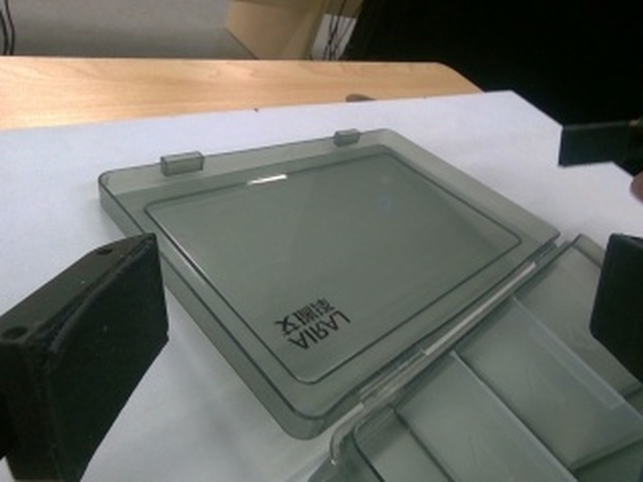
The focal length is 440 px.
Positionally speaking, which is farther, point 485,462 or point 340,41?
point 340,41

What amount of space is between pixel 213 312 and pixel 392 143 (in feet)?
0.631

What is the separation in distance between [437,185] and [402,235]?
61 millimetres

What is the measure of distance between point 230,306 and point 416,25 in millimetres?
1328

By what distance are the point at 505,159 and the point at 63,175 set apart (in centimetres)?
33.6

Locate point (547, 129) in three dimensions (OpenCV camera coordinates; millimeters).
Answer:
(253, -125, 479)

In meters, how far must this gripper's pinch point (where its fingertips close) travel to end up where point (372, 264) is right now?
0.098

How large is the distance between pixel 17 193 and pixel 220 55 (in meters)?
1.888

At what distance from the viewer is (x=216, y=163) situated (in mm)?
223

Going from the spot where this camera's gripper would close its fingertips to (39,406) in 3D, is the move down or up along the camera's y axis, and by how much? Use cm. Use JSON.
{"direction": "down", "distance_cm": 1.9}

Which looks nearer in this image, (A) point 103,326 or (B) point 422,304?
(A) point 103,326

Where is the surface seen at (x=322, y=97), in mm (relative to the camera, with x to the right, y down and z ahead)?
(1, -128, 390)

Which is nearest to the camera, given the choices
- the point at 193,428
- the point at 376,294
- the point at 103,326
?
the point at 103,326

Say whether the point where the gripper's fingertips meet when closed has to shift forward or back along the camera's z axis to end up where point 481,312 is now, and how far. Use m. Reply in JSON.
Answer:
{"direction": "forward", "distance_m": 0.044}

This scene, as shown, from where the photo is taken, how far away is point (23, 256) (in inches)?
6.16

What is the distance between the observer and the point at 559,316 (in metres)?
0.204

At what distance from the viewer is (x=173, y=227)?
183 mm

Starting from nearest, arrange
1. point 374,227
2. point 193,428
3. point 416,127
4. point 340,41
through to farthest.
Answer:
point 193,428
point 374,227
point 416,127
point 340,41

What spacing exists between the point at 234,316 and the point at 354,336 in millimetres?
44

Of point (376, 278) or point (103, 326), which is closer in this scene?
point (103, 326)

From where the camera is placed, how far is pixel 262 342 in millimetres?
145

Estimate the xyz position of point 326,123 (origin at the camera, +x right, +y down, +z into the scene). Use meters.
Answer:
(0.004, -0.084, 0.311)

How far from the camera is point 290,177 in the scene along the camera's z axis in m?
0.241

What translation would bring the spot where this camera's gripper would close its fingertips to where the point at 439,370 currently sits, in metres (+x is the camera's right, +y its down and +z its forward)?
(0.025, 0.039, 0.027)

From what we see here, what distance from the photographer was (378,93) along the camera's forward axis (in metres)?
0.437

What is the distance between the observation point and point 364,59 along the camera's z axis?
4.674 feet

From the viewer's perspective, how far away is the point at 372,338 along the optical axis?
0.162 m
